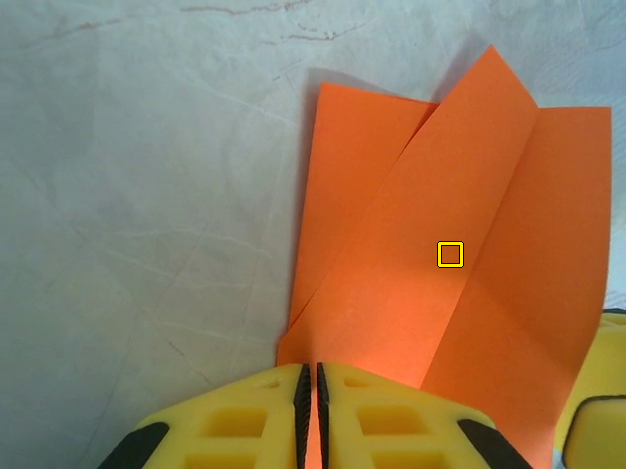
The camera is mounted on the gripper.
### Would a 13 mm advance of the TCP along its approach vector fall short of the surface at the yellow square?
yep

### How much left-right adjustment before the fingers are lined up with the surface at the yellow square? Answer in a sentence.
The TCP must translate sideways to align with the surface at the yellow square, by 42 mm to the right.

